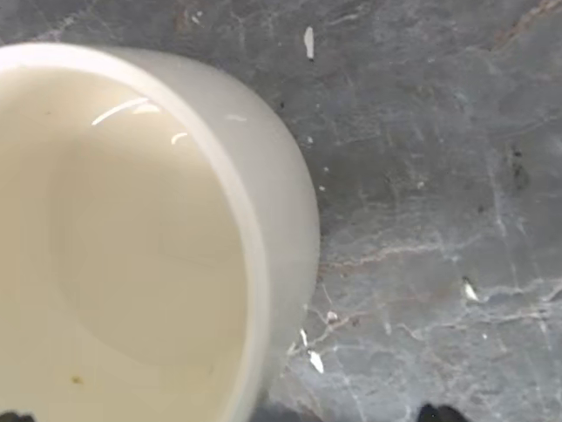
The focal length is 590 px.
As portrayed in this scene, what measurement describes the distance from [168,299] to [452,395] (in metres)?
0.087

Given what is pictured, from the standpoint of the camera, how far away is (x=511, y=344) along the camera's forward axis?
18.1 centimetres

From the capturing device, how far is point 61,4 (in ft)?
0.591

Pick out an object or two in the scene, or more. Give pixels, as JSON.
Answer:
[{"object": "mug", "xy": [58, 272]}]

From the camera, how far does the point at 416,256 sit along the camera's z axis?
180 mm

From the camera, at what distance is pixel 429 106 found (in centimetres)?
17.5

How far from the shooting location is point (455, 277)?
0.591ft

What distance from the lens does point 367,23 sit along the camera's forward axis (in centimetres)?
17.4

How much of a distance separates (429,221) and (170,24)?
9.6 cm

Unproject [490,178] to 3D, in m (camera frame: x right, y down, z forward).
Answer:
(0.059, -0.010, 0.176)

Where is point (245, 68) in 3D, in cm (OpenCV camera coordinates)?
(-1.2, -4.2, 17.8)

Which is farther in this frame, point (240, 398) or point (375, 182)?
point (375, 182)

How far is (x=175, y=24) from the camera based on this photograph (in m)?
0.178

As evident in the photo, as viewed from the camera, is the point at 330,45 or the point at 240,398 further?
the point at 330,45

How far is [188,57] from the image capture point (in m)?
0.179

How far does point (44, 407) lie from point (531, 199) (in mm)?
140
